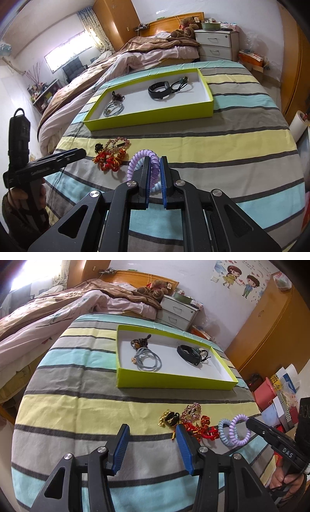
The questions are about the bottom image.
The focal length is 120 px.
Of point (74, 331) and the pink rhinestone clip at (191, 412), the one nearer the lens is the pink rhinestone clip at (191, 412).
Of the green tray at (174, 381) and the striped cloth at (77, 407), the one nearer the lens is the striped cloth.
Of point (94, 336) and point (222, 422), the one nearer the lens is point (222, 422).
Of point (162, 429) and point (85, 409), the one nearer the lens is point (85, 409).
